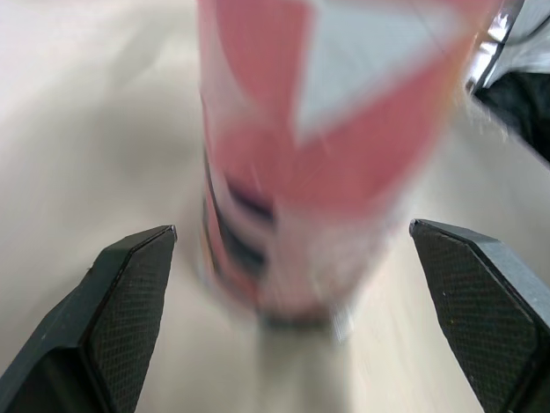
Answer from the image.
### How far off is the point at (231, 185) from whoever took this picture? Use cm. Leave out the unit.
8.4

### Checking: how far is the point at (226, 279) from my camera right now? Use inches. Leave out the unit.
4.6

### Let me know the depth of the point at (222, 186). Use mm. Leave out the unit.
87

